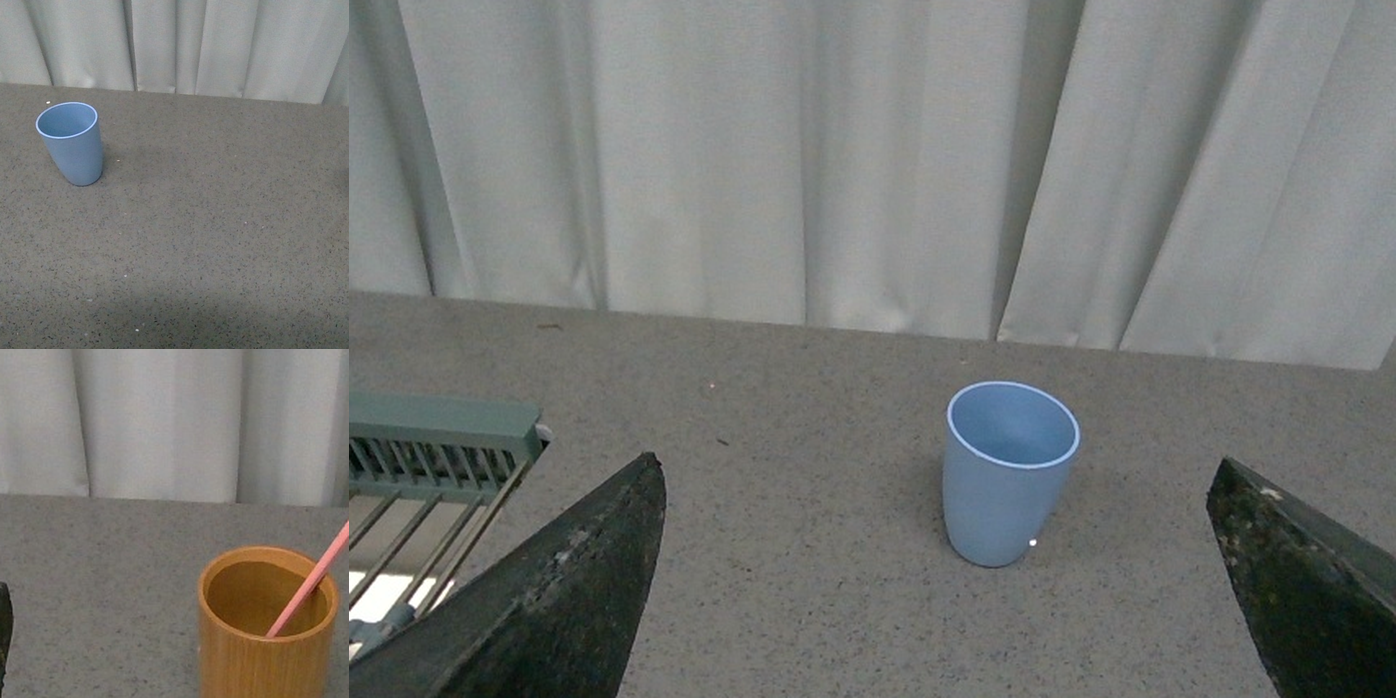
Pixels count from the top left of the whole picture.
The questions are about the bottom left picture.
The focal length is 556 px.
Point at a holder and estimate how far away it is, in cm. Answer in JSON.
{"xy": [266, 670], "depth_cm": 30.6}
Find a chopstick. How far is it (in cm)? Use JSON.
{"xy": [345, 537], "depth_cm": 31.4}
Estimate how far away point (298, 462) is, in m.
0.631
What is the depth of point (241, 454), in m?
0.649
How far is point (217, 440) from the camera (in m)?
0.606
